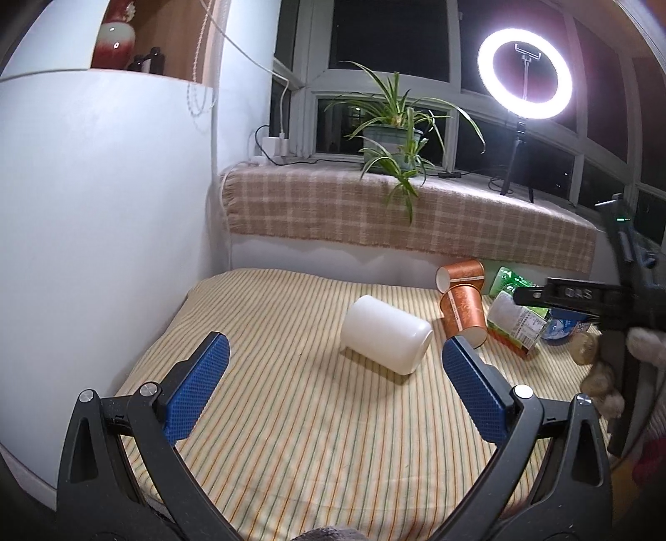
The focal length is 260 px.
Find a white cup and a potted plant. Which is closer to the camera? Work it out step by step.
White cup: at (385, 333), depth: about 27.7 cm
Potted plant: at (391, 142), depth: about 52.5 cm
Comparison: 27.7 < 52.5
Closer: white cup
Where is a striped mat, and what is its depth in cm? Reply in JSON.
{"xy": [312, 437], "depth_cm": 21.1}
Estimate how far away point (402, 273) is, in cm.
52.9
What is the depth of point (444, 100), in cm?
94.6
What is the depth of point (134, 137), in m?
0.26
